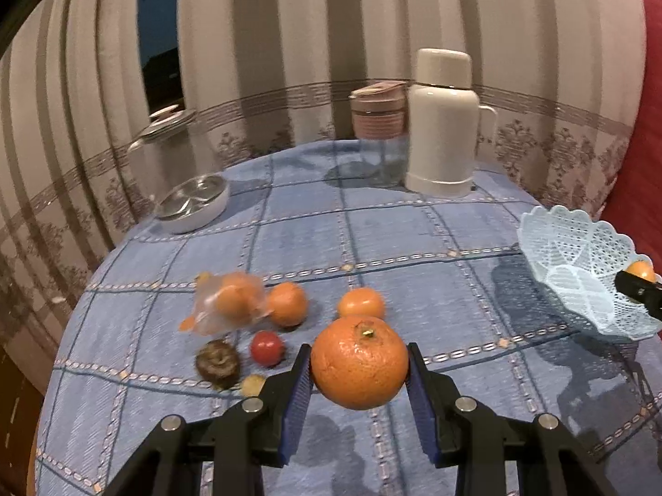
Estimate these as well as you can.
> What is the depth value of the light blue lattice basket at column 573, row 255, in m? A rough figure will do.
0.30
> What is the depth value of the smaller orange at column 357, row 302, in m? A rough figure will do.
0.24
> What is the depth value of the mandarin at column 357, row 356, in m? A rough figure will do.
0.10
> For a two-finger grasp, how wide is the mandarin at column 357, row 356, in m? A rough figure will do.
0.04
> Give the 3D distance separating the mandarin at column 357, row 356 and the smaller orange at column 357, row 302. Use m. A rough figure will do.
0.14
